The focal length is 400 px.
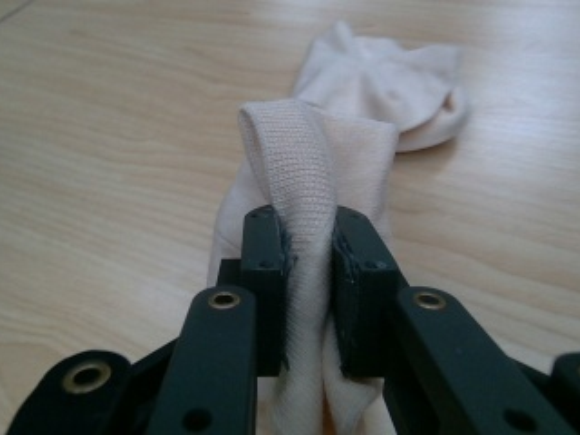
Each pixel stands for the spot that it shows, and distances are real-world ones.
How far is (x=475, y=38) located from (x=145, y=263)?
249mm

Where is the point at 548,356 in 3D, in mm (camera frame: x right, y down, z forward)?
(91, 49, 142)

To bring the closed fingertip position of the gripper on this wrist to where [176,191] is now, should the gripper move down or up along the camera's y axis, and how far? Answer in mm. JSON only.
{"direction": "up", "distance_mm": 20}

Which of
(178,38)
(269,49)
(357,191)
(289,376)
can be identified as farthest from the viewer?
(178,38)

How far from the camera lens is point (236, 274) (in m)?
0.088

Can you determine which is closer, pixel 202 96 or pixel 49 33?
pixel 202 96

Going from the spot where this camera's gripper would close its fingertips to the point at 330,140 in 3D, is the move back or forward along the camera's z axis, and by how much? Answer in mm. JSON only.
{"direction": "forward", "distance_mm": 33}

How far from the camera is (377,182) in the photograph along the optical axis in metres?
0.138

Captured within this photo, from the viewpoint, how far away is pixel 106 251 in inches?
7.21

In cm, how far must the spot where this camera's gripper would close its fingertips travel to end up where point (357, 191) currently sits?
3.4

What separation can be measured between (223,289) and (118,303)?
0.373 feet

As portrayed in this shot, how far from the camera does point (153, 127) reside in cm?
23.5

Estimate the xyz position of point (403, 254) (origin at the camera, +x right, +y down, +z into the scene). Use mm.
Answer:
(48, 16, 170)

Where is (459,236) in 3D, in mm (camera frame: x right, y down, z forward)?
(73, 8, 174)

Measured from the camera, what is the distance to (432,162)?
7.90 inches

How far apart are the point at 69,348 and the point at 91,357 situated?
0.385 feet

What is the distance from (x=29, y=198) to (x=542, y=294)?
0.815 ft

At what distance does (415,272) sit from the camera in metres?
0.165

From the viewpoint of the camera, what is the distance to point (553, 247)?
16.7 cm

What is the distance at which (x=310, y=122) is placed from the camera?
0.407 feet

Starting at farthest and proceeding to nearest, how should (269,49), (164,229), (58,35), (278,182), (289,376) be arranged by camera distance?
1. (58,35)
2. (269,49)
3. (164,229)
4. (278,182)
5. (289,376)

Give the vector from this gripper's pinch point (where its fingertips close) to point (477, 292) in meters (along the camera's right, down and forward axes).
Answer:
(0.070, 0.023, 0.045)

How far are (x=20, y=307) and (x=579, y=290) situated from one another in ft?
0.757

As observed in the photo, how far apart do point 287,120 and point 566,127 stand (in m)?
0.168

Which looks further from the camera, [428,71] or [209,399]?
[428,71]

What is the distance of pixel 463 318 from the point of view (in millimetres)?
68

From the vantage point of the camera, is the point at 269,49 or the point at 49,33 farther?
the point at 49,33
